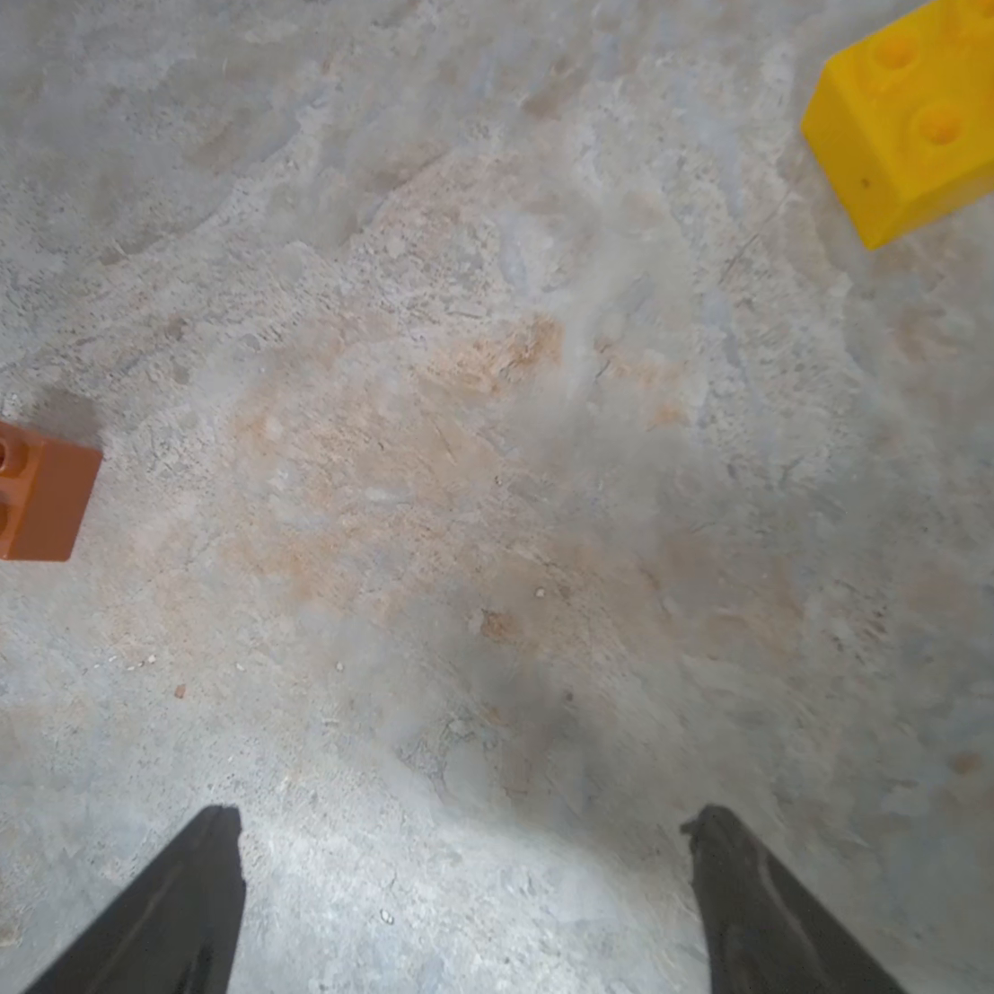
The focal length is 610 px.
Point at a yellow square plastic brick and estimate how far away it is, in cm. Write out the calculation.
Pixel: (941, 104)
Endpoints: (895, 21), (989, 192)
Span in pixels = sqrt((989 - 895)^2 + (192 - 21)^2) = 195 px
True span ≈ 3.5 cm
Distance = focal length * true span / span in pixels = 610 * 3.5 / 195 = 10.9 cm
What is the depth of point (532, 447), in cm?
14.5
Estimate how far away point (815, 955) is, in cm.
6.5
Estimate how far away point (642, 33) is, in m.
0.150
